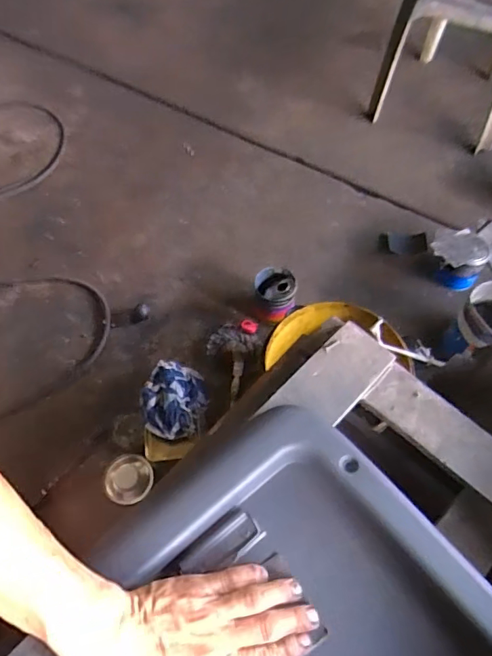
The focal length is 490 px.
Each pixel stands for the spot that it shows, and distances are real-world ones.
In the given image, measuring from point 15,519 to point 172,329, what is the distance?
0.956 m

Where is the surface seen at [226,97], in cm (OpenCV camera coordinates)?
(-7.2, -83.3, 176.5)

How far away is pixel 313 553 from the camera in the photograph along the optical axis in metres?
0.414

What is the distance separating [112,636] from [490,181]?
1.568 meters

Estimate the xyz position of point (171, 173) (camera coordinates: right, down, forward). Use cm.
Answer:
(-22.6, -46.8, 147.3)

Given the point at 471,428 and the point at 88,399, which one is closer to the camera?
the point at 471,428

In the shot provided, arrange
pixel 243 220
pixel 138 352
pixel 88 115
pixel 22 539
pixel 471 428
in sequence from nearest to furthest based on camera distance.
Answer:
pixel 22 539 < pixel 471 428 < pixel 138 352 < pixel 243 220 < pixel 88 115

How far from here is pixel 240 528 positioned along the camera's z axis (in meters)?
0.423

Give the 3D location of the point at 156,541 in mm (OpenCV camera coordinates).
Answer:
(-74, 176, 403)

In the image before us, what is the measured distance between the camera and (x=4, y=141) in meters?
1.576

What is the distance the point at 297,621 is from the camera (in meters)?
0.374

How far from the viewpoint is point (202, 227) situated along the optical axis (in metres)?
1.368

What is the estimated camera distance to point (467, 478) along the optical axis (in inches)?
18.01

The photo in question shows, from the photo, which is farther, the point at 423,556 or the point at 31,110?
the point at 31,110

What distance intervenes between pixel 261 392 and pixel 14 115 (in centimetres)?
157.6

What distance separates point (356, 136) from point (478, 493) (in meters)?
1.359

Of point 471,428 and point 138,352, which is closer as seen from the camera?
point 471,428

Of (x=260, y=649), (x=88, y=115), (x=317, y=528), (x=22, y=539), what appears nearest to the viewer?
(x=22, y=539)

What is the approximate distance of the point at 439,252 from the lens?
1.213m

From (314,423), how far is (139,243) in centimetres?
105.5

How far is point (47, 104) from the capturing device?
5.430 ft

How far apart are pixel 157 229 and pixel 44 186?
1.326ft

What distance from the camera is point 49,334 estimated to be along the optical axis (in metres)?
1.270
